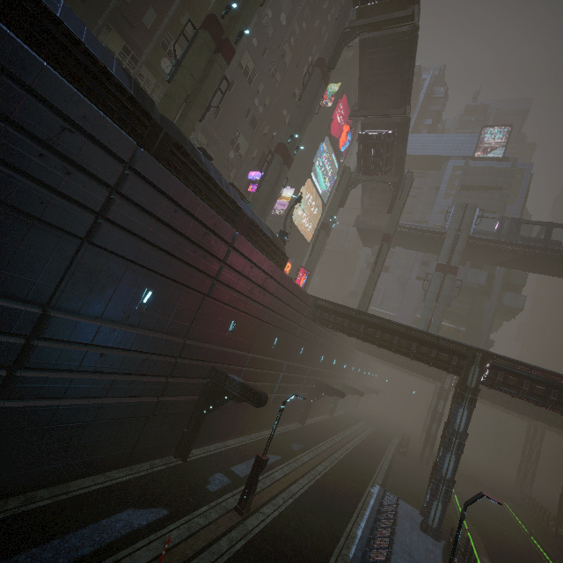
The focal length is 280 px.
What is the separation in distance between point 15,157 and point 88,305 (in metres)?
4.66

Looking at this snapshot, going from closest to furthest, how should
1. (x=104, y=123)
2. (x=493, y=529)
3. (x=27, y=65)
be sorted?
1. (x=27, y=65)
2. (x=104, y=123)
3. (x=493, y=529)

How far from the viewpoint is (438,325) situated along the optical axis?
30156 mm

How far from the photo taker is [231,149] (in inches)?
1082

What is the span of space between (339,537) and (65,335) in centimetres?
1528

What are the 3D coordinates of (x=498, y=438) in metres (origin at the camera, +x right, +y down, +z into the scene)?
(45.04, 32.61, 58.47)

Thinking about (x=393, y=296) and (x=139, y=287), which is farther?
(x=393, y=296)

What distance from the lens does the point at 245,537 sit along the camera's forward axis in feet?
37.1

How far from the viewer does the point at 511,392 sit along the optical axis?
1844cm

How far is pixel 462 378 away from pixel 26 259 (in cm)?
2463

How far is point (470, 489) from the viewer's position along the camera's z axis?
120ft

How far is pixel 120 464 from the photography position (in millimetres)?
12484

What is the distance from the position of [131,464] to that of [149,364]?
16.4 feet

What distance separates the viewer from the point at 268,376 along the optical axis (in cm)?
2162

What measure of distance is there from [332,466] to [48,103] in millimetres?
26372

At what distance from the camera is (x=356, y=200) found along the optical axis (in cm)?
6912

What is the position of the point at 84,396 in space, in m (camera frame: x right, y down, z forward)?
(-7.01, 4.09, 10.03)

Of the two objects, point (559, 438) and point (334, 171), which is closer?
point (334, 171)

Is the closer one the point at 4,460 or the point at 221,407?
the point at 4,460

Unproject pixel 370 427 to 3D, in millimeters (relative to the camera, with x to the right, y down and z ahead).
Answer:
(13827, 22682, 43594)

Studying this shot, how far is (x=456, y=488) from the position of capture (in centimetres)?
3166

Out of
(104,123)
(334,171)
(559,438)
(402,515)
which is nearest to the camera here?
(104,123)

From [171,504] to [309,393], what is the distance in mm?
20654
